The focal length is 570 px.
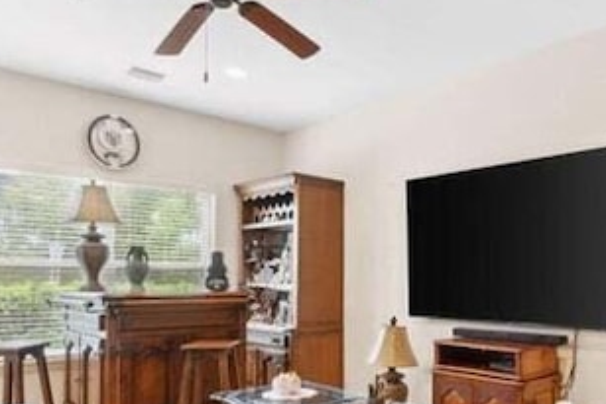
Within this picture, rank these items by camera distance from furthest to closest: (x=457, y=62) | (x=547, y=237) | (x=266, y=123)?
(x=266, y=123) → (x=457, y=62) → (x=547, y=237)

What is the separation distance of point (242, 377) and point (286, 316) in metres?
0.93

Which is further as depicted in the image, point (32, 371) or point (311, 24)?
point (32, 371)

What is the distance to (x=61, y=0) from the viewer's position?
3.51 m

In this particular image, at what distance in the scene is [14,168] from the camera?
4.68 meters

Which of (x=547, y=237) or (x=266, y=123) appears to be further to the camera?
(x=266, y=123)

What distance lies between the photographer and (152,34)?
3.86m

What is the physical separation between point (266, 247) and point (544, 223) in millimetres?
2889

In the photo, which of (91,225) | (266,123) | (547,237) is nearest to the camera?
(547,237)

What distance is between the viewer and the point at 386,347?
126 inches

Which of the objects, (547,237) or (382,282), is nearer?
(547,237)

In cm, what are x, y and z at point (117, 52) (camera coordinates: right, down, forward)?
(-113, -92, 416)

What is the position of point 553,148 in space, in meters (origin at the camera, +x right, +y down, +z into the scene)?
(1.56, -0.34, 3.38)

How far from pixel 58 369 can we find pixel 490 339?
328cm

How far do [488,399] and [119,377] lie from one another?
2346 mm

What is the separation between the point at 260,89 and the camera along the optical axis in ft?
15.4

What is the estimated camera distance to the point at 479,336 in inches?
137

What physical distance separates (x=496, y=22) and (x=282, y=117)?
99.8 inches

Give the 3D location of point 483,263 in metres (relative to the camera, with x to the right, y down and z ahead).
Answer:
(1.19, 0.40, 3.62)

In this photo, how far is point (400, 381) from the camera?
139 inches

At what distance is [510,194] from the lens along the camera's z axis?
350cm

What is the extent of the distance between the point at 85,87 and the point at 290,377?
10.1 feet

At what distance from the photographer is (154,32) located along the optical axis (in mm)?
3822
